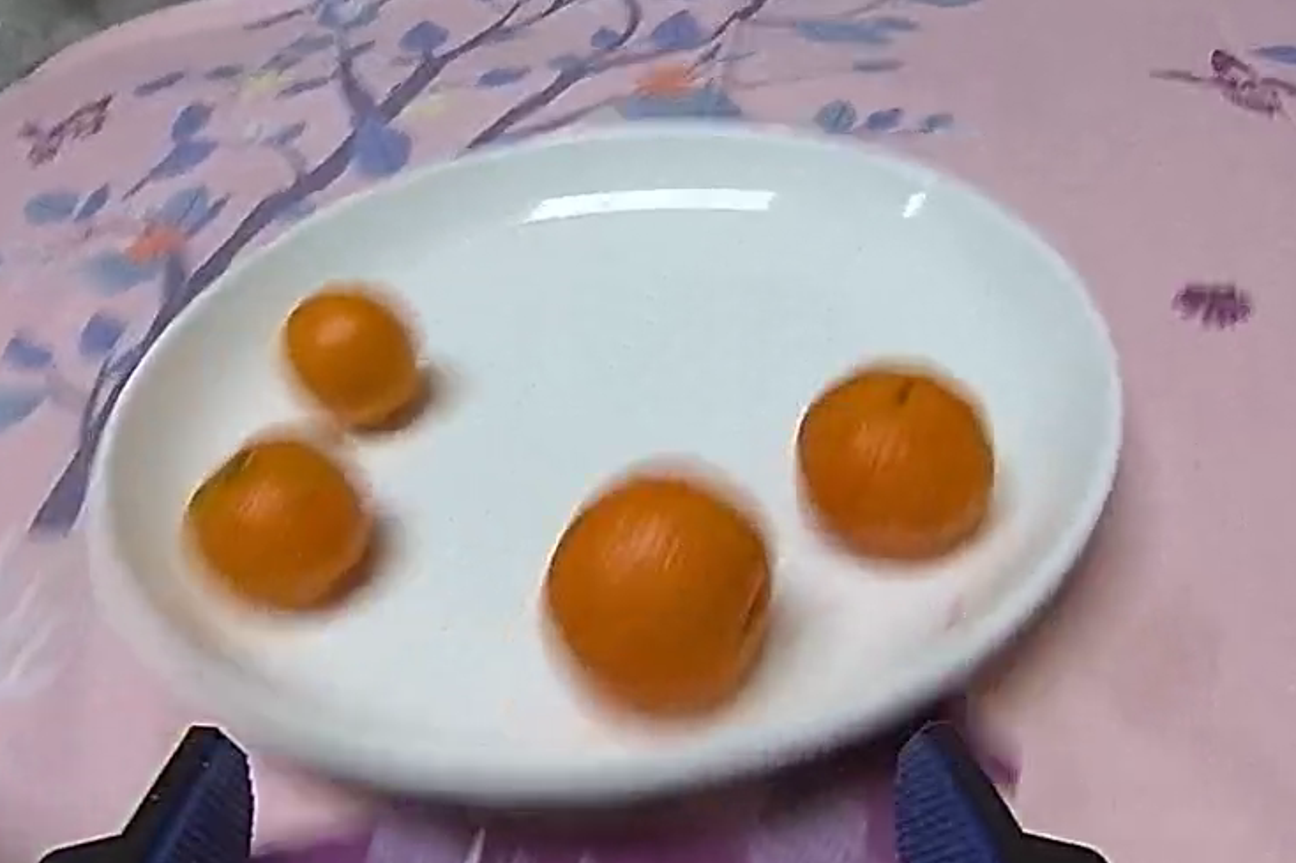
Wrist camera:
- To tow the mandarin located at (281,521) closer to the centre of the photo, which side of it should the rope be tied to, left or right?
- Right
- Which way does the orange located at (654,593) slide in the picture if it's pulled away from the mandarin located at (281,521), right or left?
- Right
